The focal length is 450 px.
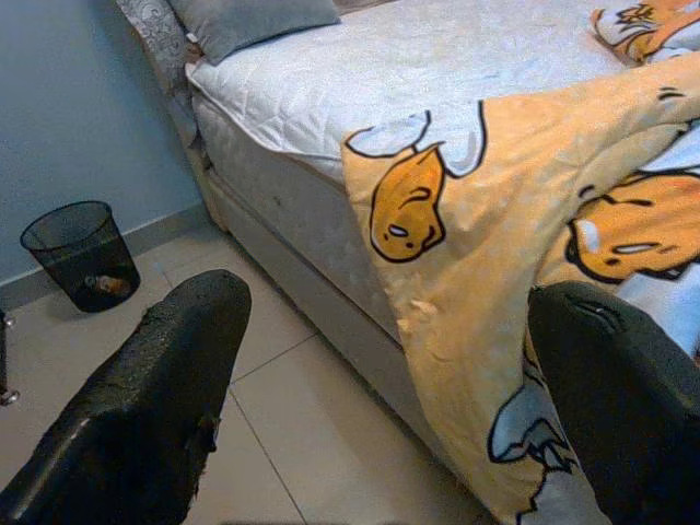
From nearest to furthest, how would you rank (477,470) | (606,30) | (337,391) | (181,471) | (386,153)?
(181,471) < (477,470) < (386,153) < (606,30) < (337,391)

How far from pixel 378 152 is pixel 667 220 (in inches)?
13.42

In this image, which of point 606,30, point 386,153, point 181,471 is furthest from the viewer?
point 606,30

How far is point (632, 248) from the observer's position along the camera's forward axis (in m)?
0.360

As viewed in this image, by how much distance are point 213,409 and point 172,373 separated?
1.8 cm

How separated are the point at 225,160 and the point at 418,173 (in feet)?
2.376

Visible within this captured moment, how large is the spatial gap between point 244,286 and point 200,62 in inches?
47.91

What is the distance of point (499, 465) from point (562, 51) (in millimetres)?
723

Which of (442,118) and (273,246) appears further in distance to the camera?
(273,246)

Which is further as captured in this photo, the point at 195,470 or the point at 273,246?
the point at 273,246

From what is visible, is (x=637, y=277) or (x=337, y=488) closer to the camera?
(x=637, y=277)

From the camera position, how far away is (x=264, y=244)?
116.5 centimetres

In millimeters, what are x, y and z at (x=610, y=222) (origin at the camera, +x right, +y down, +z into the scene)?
(231, -37, 396)

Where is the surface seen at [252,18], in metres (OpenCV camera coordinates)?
(-0.249, -0.623, 1.132)

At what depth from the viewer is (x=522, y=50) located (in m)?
0.845

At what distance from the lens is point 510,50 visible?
849 mm

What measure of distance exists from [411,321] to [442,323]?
5.5 centimetres

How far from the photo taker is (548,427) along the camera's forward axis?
47.1 cm

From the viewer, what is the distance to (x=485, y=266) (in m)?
0.448

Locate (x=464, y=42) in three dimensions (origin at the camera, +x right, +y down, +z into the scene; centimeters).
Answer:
(23.8, -46.5, 93.5)

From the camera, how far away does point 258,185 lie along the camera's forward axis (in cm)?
98.0

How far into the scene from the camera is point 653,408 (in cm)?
6.3

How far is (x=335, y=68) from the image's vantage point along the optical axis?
0.922 meters
